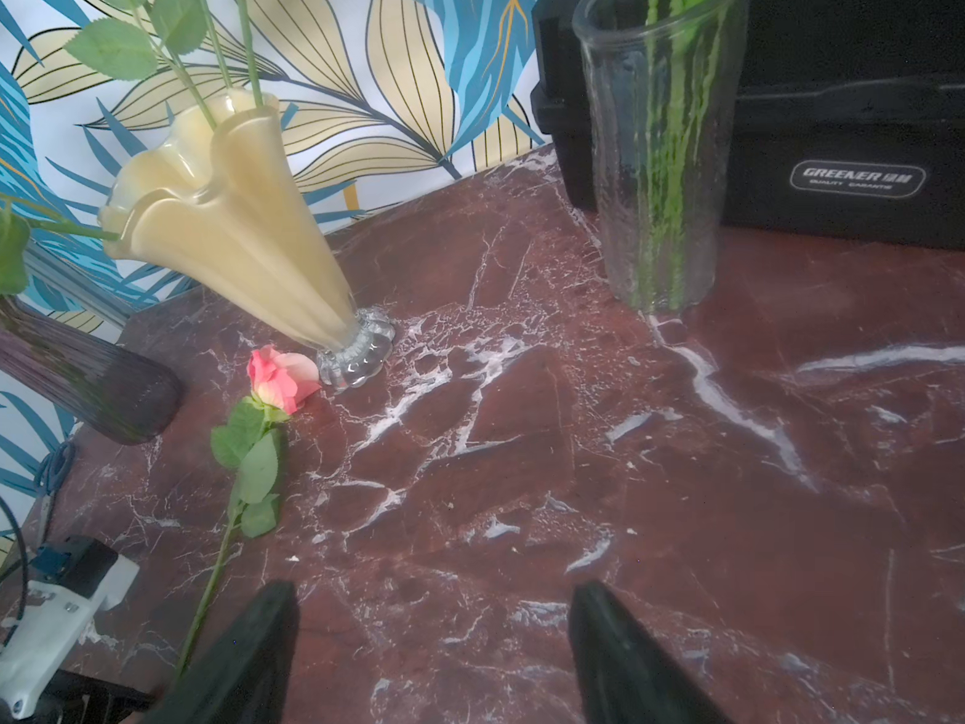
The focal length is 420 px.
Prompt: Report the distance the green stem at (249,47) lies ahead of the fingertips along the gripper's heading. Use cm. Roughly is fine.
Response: ~23 cm

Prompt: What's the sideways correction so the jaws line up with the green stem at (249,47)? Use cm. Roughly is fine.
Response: left by 11 cm

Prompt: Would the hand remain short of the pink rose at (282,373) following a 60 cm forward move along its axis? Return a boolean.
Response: false

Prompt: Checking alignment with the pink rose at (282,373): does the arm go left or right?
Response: left

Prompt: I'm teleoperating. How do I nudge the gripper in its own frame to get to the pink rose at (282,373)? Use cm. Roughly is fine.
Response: left by 15 cm; down by 10 cm; forward by 30 cm

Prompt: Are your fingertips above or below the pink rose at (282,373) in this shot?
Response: below

